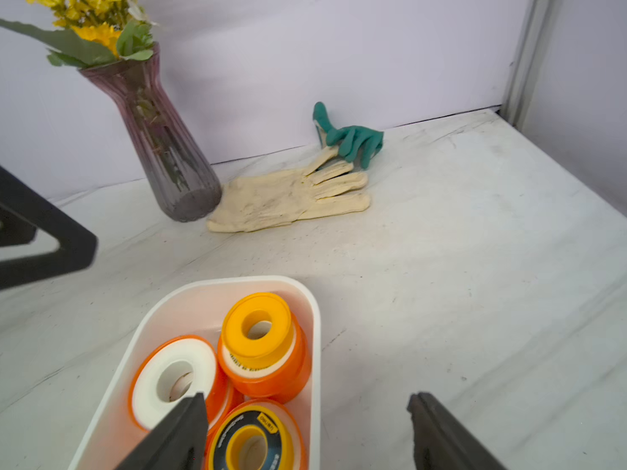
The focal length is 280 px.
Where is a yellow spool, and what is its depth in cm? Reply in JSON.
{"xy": [261, 307], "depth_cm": 24.2}
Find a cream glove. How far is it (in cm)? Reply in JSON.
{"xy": [272, 199], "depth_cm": 45.2}
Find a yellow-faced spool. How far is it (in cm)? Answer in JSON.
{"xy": [256, 455], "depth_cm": 19.9}
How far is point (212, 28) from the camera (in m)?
0.44
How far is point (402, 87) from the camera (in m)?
0.51
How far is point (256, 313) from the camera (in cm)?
24.2
